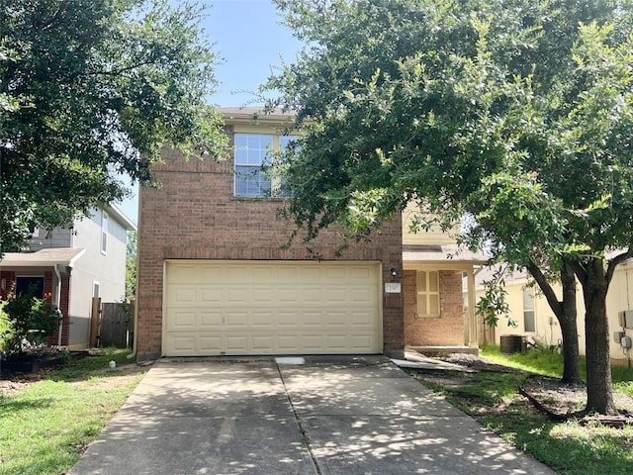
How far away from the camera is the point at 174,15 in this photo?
8672 millimetres

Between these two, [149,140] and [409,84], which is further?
[149,140]

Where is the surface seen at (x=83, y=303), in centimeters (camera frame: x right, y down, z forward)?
(-790, 223, 1889)

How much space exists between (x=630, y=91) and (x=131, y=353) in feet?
40.5

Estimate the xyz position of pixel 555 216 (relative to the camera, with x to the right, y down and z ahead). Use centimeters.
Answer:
(210, -19, 489)

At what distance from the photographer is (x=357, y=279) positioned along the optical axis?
43.6 ft

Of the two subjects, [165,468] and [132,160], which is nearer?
[165,468]

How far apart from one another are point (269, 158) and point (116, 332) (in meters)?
10.4

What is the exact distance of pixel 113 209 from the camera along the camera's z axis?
70.6ft

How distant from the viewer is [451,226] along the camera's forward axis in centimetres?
609

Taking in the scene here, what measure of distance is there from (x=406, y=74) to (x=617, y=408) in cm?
557

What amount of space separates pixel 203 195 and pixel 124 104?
4.65 metres

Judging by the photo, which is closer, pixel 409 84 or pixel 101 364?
pixel 409 84

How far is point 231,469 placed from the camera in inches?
211

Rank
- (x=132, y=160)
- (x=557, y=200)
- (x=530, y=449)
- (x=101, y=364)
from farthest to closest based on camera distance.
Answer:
(x=101, y=364), (x=132, y=160), (x=530, y=449), (x=557, y=200)

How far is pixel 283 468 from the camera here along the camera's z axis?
5.41m

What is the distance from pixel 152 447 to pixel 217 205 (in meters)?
7.43

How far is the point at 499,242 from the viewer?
234 inches

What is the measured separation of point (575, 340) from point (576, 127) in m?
6.09

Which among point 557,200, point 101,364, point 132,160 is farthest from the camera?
point 101,364

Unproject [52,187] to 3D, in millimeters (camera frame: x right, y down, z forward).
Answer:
(-4155, -787, 8781)

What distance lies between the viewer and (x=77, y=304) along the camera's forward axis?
18.2 m

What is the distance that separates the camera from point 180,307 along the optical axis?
12.6 metres
